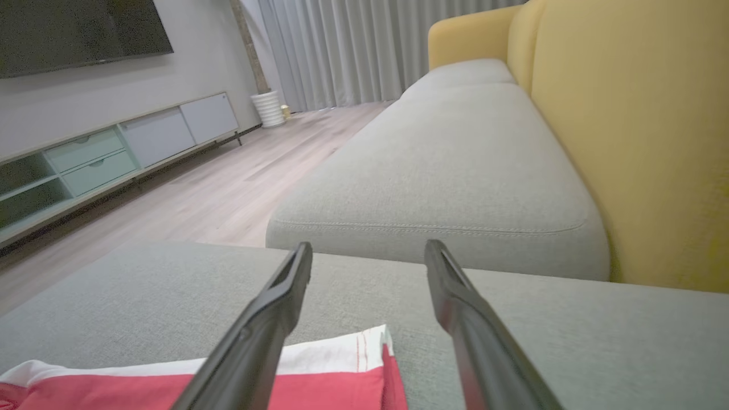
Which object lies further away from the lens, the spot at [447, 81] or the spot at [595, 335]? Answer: The spot at [447, 81].
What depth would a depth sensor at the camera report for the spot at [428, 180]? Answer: Somewhere near 46.9 cm.
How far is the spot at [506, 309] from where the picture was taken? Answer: Close to 22.0 cm.
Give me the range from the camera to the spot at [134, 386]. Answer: I'd estimate 17.2 cm.
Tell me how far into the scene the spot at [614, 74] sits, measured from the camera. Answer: Close to 40.2 cm.
